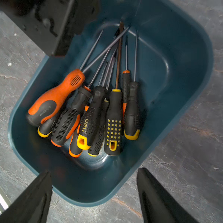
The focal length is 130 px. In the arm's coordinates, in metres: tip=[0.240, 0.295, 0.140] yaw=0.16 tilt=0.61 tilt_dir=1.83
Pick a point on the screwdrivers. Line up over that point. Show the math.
Screwdrivers: at (113, 119)
Spot straight below the gripper: (98, 152)
Gap right in the image ≈ 0.024 m
Gap up in the image ≈ 0.048 m
Image right, in the arm's axes = (cos(yaw), sin(yaw)) = (cos(0.16), sin(0.16)) = (0.987, 0.159)
Image up, in the arm's axes = (-sin(yaw), cos(yaw)) = (-0.159, 0.987)
Move = gap right × image right + gap up × image up = 0.024 × (0.987, 0.159) + 0.048 × (-0.159, 0.987) = (0.016, 0.051) m
Target = tip + move = (0.240, 0.295) + (0.016, 0.051) = (0.256, 0.346) m
Length of the move = √(0.016² + 0.051²) = 0.053 m
Lined up before the move (within 0.02 m)? 0.053 ≥ 0.02, so no
